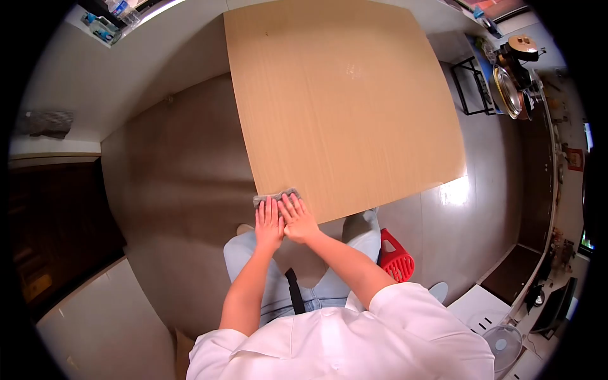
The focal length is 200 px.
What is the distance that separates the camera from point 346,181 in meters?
0.59

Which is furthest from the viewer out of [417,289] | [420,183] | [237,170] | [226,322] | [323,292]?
[237,170]

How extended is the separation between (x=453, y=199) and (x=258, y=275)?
1.52 metres

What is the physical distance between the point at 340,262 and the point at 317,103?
1.503 feet

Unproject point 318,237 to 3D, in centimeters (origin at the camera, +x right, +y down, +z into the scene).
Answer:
(4.4, 10.1, 47.2)

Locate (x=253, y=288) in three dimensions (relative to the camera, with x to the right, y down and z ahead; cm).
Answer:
(-9.3, 18.1, 34.6)

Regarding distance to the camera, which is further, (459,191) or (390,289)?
(459,191)

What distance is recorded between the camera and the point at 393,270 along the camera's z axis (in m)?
0.92

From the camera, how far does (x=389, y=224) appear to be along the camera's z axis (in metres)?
1.21

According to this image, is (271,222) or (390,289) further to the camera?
(271,222)

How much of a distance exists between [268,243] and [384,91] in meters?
0.63

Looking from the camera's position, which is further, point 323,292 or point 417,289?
point 323,292

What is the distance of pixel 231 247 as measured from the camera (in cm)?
64.0

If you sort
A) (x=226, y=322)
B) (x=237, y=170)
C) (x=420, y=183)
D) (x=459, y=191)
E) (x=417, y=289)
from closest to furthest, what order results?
(x=417, y=289) < (x=226, y=322) < (x=420, y=183) < (x=237, y=170) < (x=459, y=191)

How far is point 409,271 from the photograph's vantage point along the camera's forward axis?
91.7cm

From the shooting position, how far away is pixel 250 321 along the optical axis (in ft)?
0.96

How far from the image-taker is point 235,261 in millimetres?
598

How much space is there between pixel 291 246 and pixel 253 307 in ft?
2.74

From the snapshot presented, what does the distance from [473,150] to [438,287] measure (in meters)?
1.23

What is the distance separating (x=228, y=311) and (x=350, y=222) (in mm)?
690

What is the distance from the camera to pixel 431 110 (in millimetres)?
585

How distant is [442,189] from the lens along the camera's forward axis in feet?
3.96

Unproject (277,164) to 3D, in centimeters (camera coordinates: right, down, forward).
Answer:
(-6.9, -9.3, 56.6)
